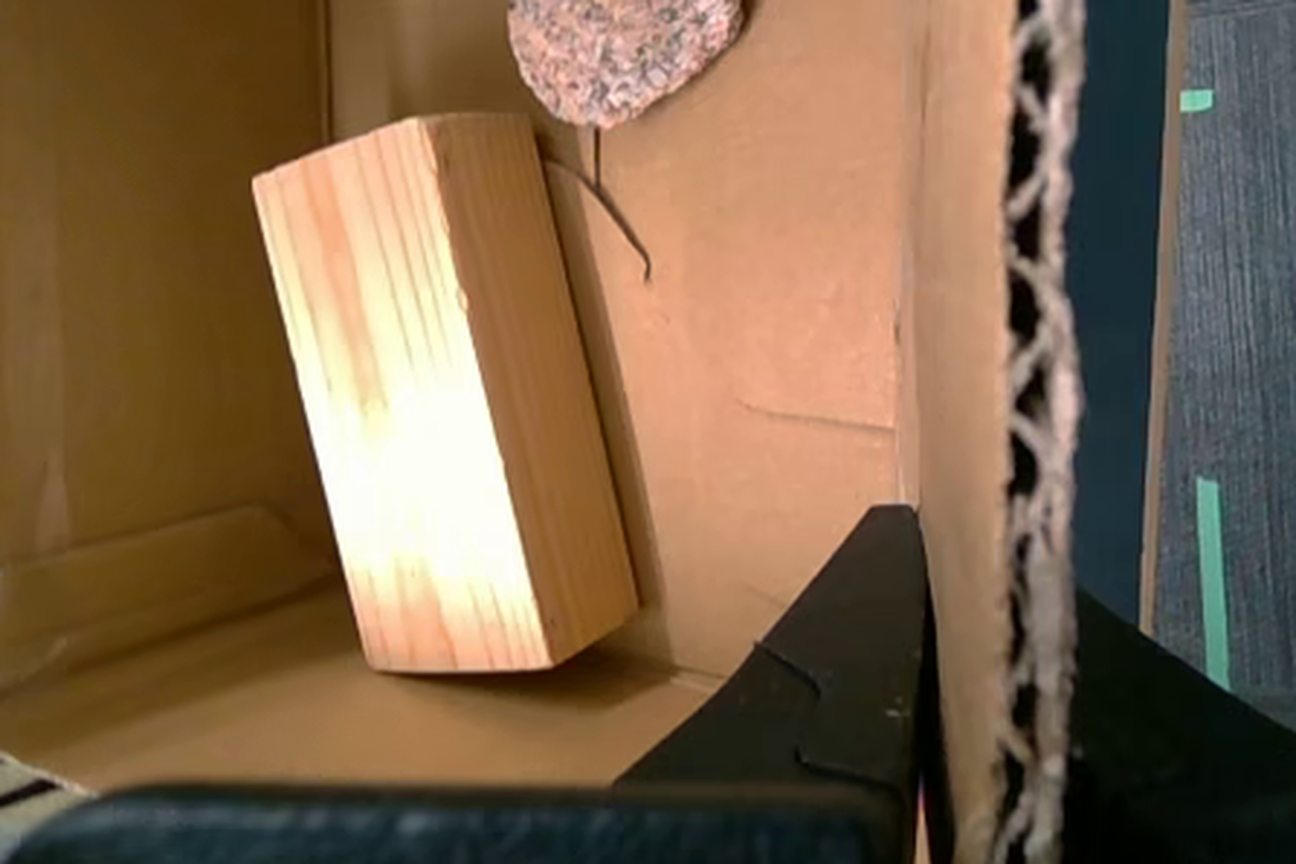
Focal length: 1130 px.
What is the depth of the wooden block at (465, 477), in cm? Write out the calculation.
Physical size: about 12.1 cm
Edge pixels: (385, 129), (510, 669)
Apparent size = sqrt((510 - 385)^2 + (669 - 129)^2) = 554 px
Distance from the camera = focal length * physical size / apparent size = 1130 * 12.1 / 554 = 24.7 cm
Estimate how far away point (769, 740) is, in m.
0.061
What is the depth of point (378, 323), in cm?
24.9
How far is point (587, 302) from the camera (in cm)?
26.7
